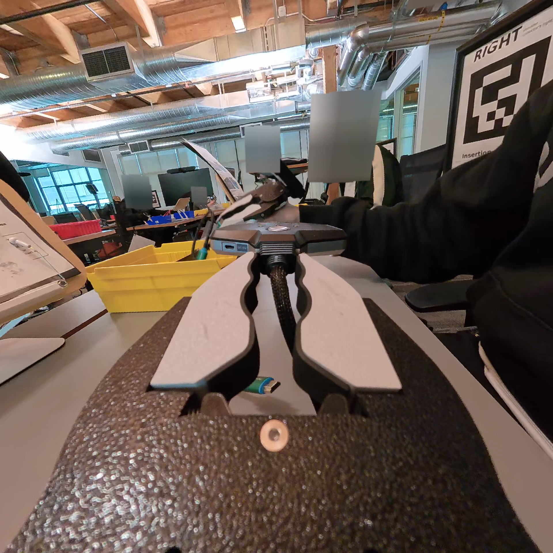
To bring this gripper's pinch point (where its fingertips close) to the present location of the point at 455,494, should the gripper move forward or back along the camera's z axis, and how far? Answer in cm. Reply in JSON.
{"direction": "back", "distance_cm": 10.2}

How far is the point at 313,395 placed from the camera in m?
0.074

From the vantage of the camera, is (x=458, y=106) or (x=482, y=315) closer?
(x=482, y=315)

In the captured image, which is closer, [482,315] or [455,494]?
[455,494]

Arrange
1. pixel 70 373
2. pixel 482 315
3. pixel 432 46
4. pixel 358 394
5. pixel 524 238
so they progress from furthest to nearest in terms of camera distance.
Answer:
pixel 432 46 > pixel 70 373 > pixel 482 315 > pixel 524 238 > pixel 358 394

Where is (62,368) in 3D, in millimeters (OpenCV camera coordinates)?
(-300, 129, 325)

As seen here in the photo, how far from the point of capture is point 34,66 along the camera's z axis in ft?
12.144

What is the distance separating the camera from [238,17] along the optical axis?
9.667 feet

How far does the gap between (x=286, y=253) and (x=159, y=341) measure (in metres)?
0.082

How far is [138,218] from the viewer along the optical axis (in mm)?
3476

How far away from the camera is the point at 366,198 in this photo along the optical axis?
4.438ft

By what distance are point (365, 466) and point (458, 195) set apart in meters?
0.426

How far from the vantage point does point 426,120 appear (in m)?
3.292

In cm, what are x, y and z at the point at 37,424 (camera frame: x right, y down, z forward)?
(-24.8, 15.3, 24.1)

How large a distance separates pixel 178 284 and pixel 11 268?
216 mm

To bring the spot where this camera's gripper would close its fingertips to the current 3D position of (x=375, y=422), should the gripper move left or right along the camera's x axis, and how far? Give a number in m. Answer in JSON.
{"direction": "right", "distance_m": 0.024}

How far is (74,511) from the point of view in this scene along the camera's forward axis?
0.130 ft

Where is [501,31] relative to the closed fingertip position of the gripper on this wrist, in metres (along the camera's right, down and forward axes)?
(0.474, -0.506, 0.346)

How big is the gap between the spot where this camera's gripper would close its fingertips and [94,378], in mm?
314

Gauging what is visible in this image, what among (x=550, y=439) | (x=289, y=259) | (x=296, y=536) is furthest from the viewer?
(x=550, y=439)

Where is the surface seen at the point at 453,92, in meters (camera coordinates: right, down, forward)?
(0.449, -0.469, 0.590)

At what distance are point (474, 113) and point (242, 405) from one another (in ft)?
2.686

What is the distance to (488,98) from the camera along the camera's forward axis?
53.7cm

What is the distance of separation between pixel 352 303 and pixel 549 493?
19.6 centimetres

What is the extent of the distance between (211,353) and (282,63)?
452.5 centimetres

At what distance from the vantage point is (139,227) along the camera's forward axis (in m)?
3.170

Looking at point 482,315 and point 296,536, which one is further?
point 482,315
